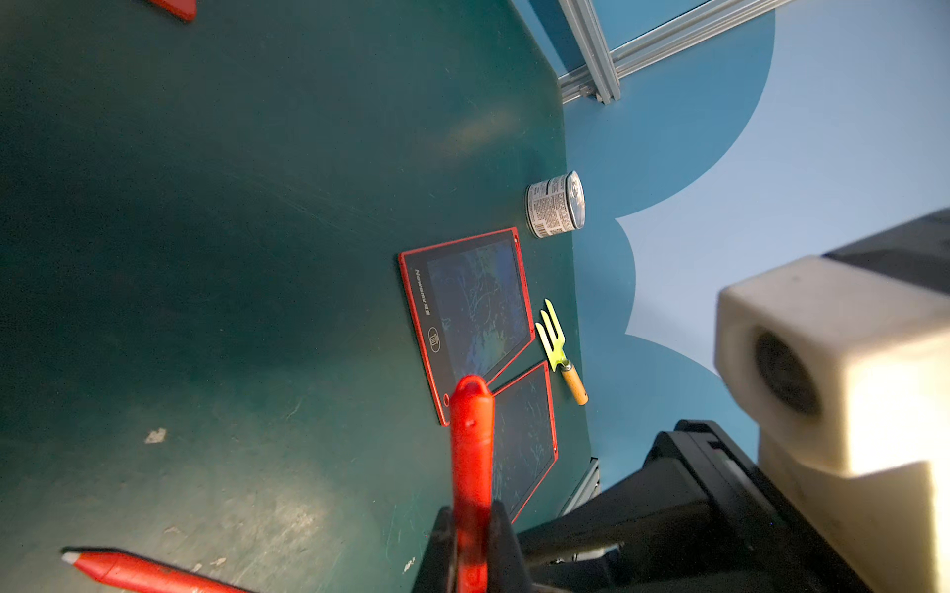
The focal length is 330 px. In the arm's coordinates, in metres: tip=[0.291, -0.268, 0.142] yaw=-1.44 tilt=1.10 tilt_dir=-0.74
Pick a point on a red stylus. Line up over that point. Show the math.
Red stylus: at (473, 402)
Spot straight below the gripper: (256, 455)
Gap right in the picture ≈ -0.020 m (measured in the arm's xy plane; from this camera angle, the point appears right of the landing spot)
Gap up in the picture ≈ 0.030 m
Picture right, in the arm's axes = (cos(yaw), sin(yaw)) = (cos(-1.44), sin(-1.44)) = (0.130, -0.991)
Picture up, in the arm's axes = (-sin(yaw), cos(yaw)) = (0.991, 0.130)
Move = gap right × picture right + gap up × picture up = -0.020 × (0.130, -0.991) + 0.030 × (0.991, 0.130) = (0.027, 0.024) m
New position = tip + move = (0.291, -0.268) + (0.027, 0.024) = (0.318, -0.244) m
Length of the move = √(0.027² + 0.024²) = 0.036 m
Lined up to begin with (within 0.02 m)? 0.036 ≥ 0.02, so no
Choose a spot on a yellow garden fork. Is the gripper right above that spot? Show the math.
Yellow garden fork: at (555, 353)
Spot straight below the gripper: (256, 455)
Gap right in the picture ≈ 0.421 m
Gap up in the picture ≈ 0.066 m
Picture right, in the arm's axes = (cos(yaw), sin(yaw)) = (cos(-1.44), sin(-1.44)) = (0.130, -0.991)
Picture up, in the arm's axes = (-sin(yaw), cos(yaw)) = (0.991, 0.130)
Move = gap right × picture right + gap up × picture up = 0.421 × (0.130, -0.991) + 0.066 × (0.991, 0.130) = (0.120, -0.409) m
New position = tip + move = (0.291, -0.268) + (0.120, -0.409) = (0.411, -0.677) m
Length of the move = √(0.120² + (-0.409)²) = 0.426 m
Lined up (within 0.02 m)? 0.426 ≥ 0.02, so no
